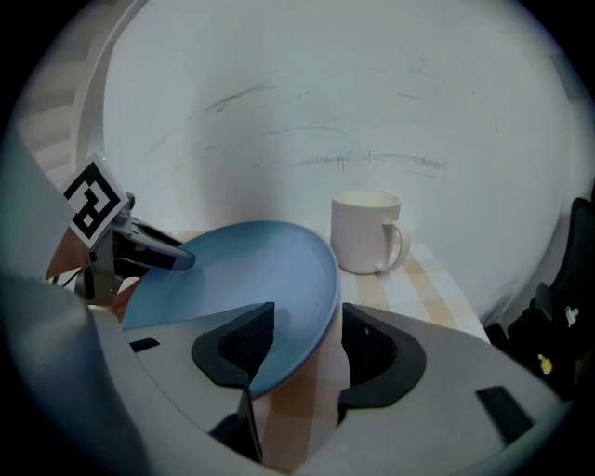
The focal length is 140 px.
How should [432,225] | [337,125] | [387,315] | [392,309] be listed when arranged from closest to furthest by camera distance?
[387,315]
[392,309]
[337,125]
[432,225]

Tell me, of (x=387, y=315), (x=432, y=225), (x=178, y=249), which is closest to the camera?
(x=387, y=315)

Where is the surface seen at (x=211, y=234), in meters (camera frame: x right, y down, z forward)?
(-0.134, -0.002, 0.185)

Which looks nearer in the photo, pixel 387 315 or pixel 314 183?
pixel 387 315

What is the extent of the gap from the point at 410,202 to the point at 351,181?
4.68 inches

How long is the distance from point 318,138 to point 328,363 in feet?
0.95

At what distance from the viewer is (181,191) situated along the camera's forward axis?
1.003 feet

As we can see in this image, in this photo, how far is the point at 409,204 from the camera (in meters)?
0.22

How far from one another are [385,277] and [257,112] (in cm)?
33.0

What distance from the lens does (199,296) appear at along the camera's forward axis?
150 millimetres

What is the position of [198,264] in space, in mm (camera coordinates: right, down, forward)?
(-146, 40, 168)

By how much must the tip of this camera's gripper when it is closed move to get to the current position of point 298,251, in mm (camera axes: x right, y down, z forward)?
(2, -36, 49)

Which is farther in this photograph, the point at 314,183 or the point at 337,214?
the point at 314,183

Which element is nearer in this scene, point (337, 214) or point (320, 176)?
point (337, 214)

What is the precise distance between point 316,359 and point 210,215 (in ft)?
1.22

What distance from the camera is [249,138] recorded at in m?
0.22

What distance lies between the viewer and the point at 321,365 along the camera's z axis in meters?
0.09

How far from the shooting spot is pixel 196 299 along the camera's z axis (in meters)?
0.15

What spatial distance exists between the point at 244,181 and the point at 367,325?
299 mm

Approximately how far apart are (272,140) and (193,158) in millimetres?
207

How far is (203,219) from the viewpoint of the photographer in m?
0.33

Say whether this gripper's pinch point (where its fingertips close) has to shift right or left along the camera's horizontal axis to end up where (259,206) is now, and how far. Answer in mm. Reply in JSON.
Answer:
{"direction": "left", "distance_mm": 83}

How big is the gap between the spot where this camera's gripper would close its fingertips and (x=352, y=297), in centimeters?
7.1

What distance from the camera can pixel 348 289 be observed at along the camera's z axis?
0.491 feet

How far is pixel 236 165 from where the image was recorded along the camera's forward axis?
9.90 inches

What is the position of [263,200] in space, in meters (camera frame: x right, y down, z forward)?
(-0.080, -0.073, 0.276)

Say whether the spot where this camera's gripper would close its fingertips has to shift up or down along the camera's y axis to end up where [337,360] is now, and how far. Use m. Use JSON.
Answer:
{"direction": "down", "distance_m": 0.045}
